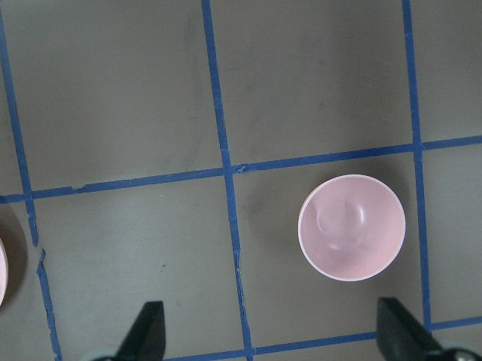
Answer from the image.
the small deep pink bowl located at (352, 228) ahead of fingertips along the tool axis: 27.7 centimeters
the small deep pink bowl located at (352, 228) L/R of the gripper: right
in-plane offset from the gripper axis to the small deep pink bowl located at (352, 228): right: 12.2 centimeters; down: 2.9 centimeters
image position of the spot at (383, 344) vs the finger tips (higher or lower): lower
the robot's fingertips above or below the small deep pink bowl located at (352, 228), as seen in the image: below
